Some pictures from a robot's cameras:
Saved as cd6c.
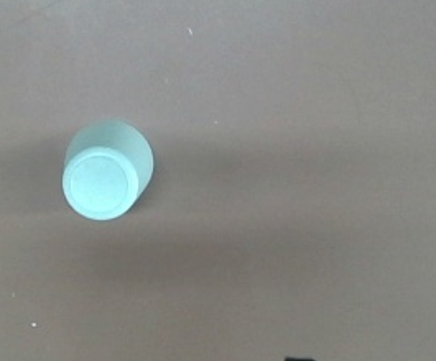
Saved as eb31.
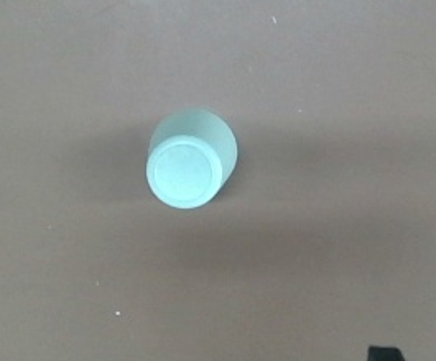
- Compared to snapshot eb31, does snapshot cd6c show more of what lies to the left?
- No.
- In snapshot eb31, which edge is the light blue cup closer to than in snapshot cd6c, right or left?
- Right.
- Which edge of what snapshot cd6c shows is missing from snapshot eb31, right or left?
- Right.
